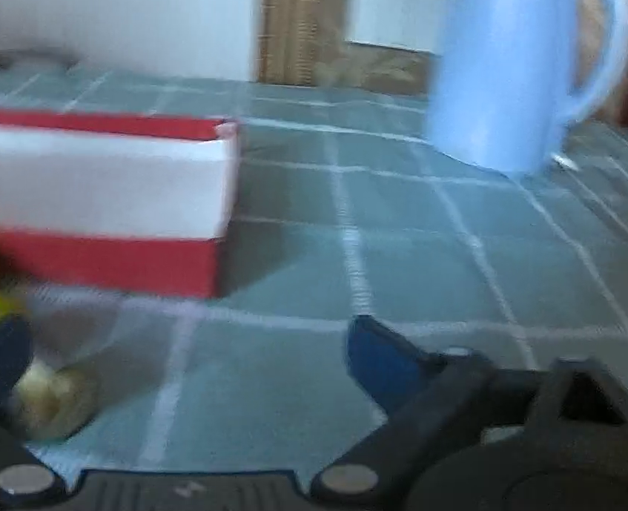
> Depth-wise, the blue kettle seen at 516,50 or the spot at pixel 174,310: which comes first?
The spot at pixel 174,310
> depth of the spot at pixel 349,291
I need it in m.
0.315m
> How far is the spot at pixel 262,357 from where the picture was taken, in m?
0.257m
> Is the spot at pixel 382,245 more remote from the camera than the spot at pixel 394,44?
No
